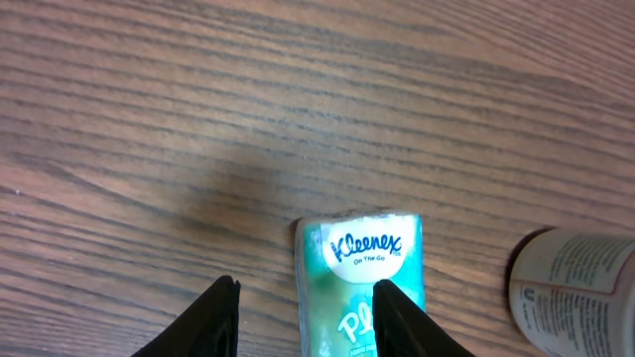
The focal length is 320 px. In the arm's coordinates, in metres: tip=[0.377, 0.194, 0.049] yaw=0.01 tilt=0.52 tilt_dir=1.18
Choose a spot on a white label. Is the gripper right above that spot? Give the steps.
White label: at (367, 243)
Where the gripper would land: (295, 268)
Gap right in the image ≈ 0.027 m
Gap up in the image ≈ 0.011 m
Image right, in the arm's axes = (cos(yaw), sin(yaw)) = (cos(0.01), sin(0.01)) = (1.000, 0.010)
Image up, in the arm's axes = (-sin(yaw), cos(yaw)) = (-0.010, 1.000)
Move = gap right × image right + gap up × image up = 0.027 × (1.000, 0.010) + 0.011 × (-0.010, 1.000) = (0.027, 0.011) m
New position = tip + move = (0.377, 0.194) + (0.027, 0.011) = (0.404, 0.205) m
Distance to move = √(0.027² + 0.011²) = 0.029 m
Lined up (within 0.02 m)? 0.029 ≥ 0.02, so no
